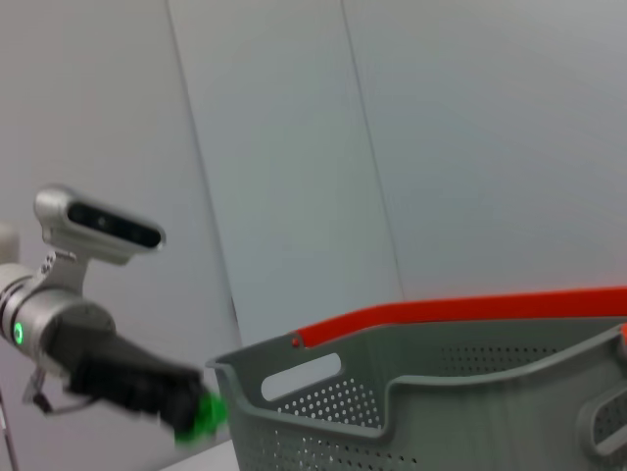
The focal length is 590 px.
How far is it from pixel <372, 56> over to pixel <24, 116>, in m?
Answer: approximately 0.516 m
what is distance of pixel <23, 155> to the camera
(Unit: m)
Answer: approximately 0.861 m
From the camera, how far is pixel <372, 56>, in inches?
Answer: approximately 27.8 in
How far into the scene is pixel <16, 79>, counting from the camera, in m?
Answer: approximately 0.863 m
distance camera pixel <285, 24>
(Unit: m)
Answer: approximately 0.814 m
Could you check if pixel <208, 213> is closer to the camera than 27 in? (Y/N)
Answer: N
